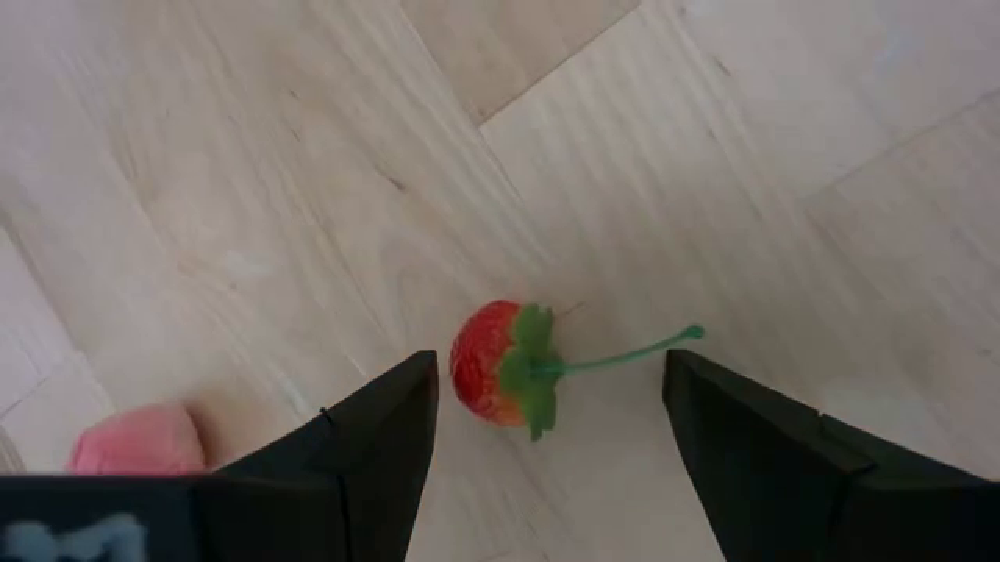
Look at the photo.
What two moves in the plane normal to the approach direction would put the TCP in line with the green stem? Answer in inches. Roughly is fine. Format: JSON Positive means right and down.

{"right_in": 1, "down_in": 0}

